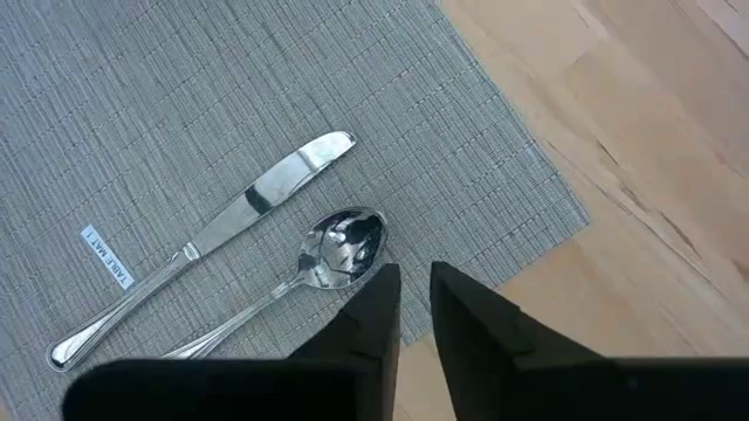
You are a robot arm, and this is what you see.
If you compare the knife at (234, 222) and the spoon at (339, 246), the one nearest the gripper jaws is the spoon.
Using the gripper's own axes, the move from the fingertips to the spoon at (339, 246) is 3.1 cm left, 3.4 cm down and 9.2 cm forward.
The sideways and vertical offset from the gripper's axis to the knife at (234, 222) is 9.3 cm left and 2.6 cm down.
